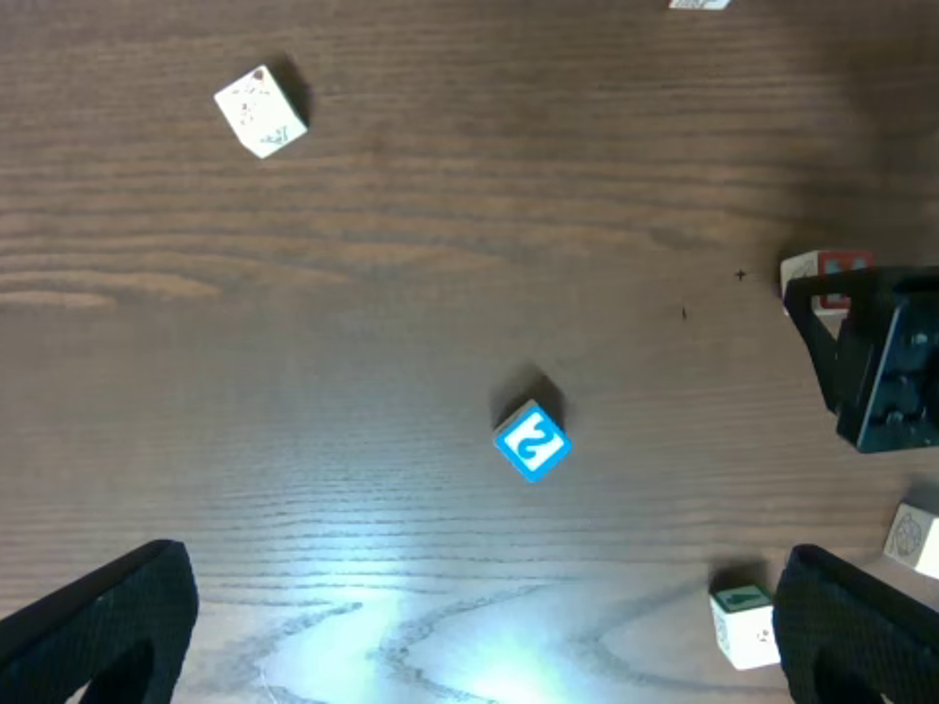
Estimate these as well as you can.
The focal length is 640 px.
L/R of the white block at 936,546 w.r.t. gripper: right
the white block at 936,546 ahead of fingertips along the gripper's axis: 7.1 in
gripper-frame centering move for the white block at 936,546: 9.4 in right and 6.5 in down
